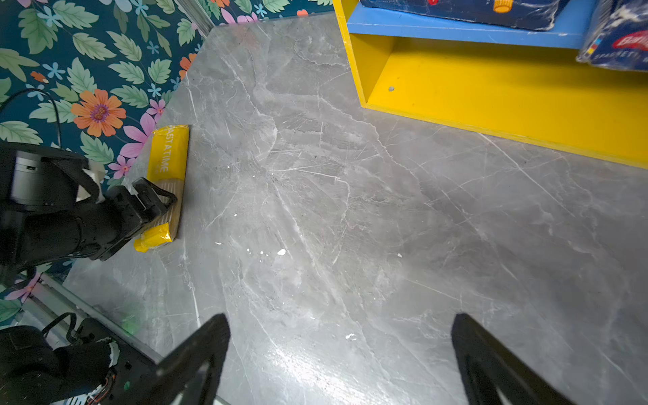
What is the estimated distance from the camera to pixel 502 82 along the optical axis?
0.33 m

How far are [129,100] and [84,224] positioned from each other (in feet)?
1.52

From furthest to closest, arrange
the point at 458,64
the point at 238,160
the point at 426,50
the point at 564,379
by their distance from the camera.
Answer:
the point at 238,160 > the point at 426,50 > the point at 458,64 > the point at 564,379

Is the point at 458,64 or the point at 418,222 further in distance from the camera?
the point at 458,64

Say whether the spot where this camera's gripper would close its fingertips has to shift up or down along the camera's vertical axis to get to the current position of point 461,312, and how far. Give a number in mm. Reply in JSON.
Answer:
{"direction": "down", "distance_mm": 75}

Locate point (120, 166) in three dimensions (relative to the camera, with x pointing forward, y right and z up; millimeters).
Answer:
(595, -575, 69)

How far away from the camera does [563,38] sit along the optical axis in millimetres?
188

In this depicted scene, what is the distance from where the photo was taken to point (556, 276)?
247mm

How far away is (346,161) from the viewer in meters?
0.38

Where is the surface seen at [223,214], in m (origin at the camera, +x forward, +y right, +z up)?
(0.413, -0.210, -0.032)

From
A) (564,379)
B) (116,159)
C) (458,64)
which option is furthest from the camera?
(116,159)

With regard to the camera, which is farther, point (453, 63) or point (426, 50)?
point (426, 50)

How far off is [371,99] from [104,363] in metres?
0.57

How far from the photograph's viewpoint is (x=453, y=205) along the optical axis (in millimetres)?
304

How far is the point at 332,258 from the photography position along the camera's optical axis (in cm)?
32.5

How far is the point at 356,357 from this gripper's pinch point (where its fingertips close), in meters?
0.23

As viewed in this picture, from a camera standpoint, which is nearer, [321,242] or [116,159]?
[321,242]

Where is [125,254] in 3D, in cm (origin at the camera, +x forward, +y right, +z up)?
(45.1, -42.6, -11.0)

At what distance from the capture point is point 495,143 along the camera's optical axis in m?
0.32

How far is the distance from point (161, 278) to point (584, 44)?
0.60 meters

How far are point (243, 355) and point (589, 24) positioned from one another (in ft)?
1.58

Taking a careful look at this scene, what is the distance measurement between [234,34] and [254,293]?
64.9 centimetres

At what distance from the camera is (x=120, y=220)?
1.111ft

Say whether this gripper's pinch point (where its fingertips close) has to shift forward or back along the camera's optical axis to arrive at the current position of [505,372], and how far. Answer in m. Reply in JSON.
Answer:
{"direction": "back", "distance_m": 0.031}

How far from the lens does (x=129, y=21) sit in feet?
1.86

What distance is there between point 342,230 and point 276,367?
188 millimetres

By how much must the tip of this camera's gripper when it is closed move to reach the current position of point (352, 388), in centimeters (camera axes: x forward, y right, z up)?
(17.0, 1.7, -16.1)
